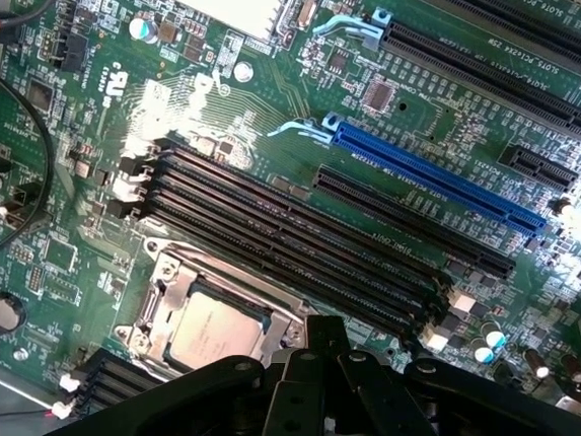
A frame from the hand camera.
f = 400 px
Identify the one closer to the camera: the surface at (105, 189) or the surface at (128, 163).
the surface at (128, 163)
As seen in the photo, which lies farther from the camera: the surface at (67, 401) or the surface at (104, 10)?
the surface at (67, 401)
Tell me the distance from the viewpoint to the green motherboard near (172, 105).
roughly 6.9 inches
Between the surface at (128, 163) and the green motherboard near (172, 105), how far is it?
roughly 1.3 inches
